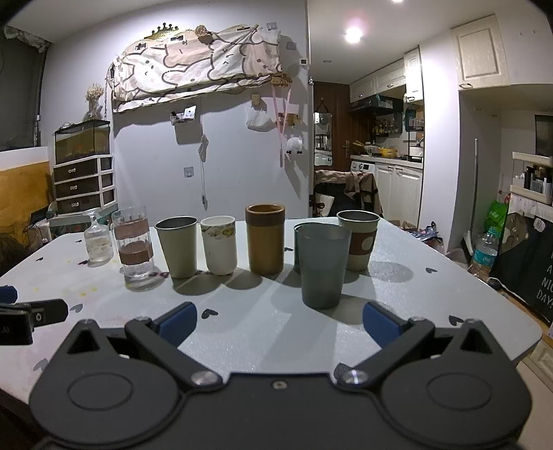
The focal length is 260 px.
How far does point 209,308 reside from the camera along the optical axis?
36.7cm

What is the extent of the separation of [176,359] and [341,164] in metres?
3.676

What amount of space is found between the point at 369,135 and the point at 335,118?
0.560 meters

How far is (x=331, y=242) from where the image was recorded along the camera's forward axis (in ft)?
1.070

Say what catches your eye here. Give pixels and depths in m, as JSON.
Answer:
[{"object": "grey tumbler", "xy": [323, 265], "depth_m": 0.340}, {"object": "sleeved paper cup", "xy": [359, 241], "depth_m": 0.446}]

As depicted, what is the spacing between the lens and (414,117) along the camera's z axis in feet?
7.764

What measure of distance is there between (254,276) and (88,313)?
31.2 centimetres

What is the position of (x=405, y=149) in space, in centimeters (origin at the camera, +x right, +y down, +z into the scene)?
(145.5, -106.9, 265.2)

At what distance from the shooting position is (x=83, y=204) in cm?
103.1

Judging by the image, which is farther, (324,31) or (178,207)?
(324,31)

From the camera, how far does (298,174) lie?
1.370 meters

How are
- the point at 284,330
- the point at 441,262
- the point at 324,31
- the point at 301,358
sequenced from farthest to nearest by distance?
the point at 324,31
the point at 441,262
the point at 284,330
the point at 301,358

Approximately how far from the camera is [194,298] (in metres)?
0.393

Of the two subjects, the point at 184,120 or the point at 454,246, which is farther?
the point at 454,246

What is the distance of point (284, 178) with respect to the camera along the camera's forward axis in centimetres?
136.8

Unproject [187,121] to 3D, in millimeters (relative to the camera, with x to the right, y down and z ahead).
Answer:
(-503, -625, 1186)

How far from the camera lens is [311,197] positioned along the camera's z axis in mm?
1458

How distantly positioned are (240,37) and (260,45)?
0.129m
